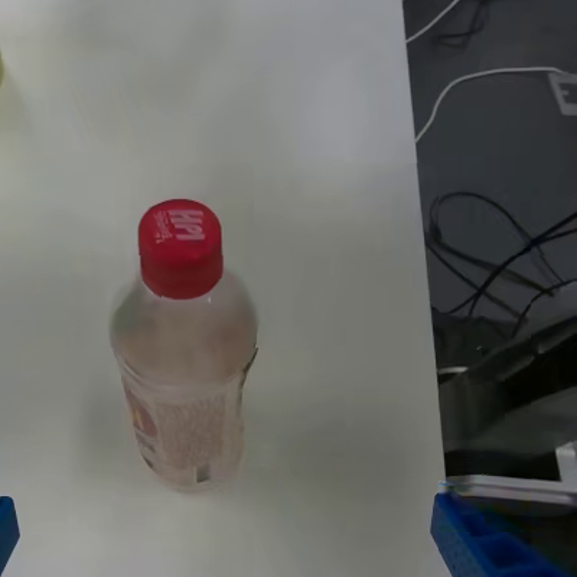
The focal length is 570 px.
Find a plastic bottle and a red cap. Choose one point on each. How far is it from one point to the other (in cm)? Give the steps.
Plastic bottle: at (186, 345), depth ≈ 22.9 cm
Red cap: at (176, 250), depth ≈ 19.6 cm
Difference across the image ≈ 3.3 cm
Depth difference = 22.9 - 19.6 = 3.3 cm
Total distance = √(difference across the image² + depth difference²) = √(3.3² + 3.3²) = 4.7 cm
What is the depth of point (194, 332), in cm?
22.7
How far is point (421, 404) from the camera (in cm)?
40.7
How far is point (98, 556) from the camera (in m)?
0.346
